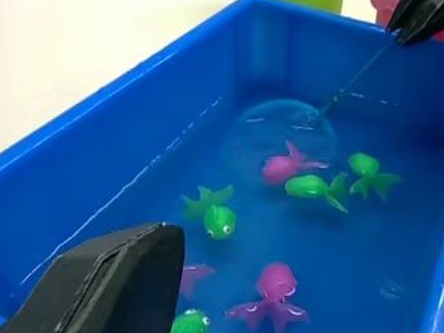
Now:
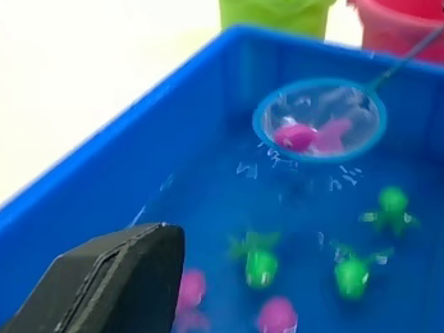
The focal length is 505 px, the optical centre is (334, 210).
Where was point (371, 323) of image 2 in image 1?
[362, 292]
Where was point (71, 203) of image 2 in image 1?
[72, 154]
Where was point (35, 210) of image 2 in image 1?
[36, 158]
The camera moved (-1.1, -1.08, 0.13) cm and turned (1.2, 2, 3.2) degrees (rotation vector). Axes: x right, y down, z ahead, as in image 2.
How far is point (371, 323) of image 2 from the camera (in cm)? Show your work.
Same point in image 1: (362, 292)
Lens distortion: small
Without the rotation = (362, 292) rotated by (-1.2, -2, -3.2) degrees = (349, 302)
Shift in x = 349 - 371 = -22 px
Pixels from centre = 349 - 334 = 15 px
Depth = (focal length * move right - pixels from centre * move ahead) / shift = (505 * (-1.1) - 15 * 0.13) / (-22) = (-555.5 - 1.95) / (-22) = -557.45 / (-22) = 25.3 cm
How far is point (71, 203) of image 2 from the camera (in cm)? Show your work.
Same point in image 1: (72, 154)
Lens distortion: small
Without the rotation = (72, 154) rotated by (-1.2, -2, -3.2) degrees = (47, 179)
Shift in x = 47 - 71 = -24 px
Pixels from centre = 47 - 334 = -287 px
Depth = (focal length * move right - pixels from centre * move ahead) / shift = (505 * (-1.1) - (-287) * 0.13) / (-24) = (-555.5 - (-37.31)) / (-24) = -518.19 / (-24) = 21.6 cm
